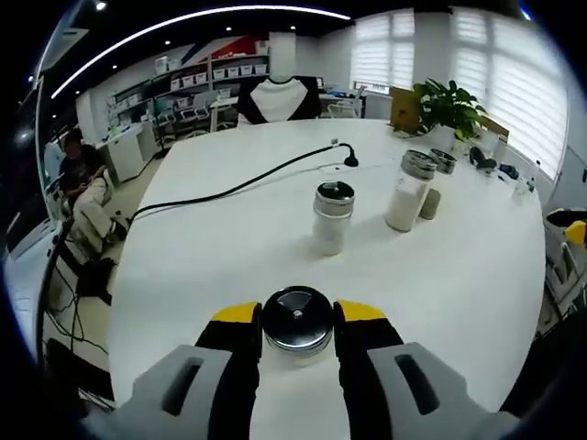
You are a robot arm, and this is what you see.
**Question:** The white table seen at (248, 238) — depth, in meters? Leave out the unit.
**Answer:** 0.273

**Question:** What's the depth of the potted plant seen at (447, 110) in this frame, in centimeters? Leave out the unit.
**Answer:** 57.8

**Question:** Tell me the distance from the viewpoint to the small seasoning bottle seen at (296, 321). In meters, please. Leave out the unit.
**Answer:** 0.095

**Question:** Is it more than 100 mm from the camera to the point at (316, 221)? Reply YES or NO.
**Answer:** YES

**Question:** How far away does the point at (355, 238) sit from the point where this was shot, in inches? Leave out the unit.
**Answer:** 10.8

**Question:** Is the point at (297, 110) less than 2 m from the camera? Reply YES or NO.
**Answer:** YES

